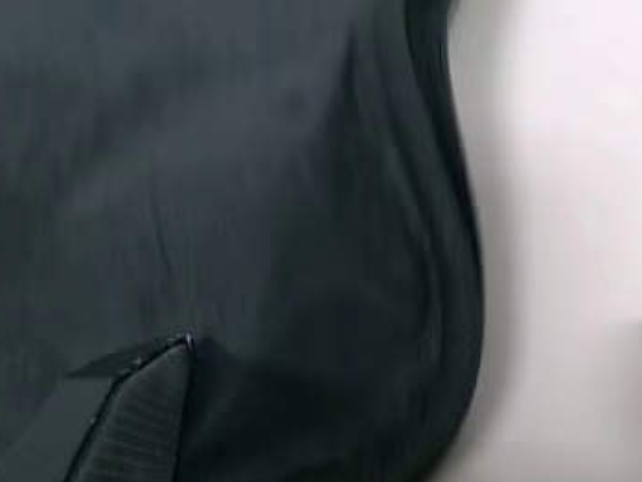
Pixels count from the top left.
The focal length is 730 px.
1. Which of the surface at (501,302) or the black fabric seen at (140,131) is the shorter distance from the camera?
The surface at (501,302).
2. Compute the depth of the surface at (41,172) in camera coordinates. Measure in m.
0.136 metres.
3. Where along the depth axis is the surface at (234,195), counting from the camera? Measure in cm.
12.1 centimetres.
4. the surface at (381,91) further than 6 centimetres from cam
Yes.
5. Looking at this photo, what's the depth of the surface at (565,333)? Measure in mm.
106 millimetres.
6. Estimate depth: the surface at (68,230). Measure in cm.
12.8 centimetres.
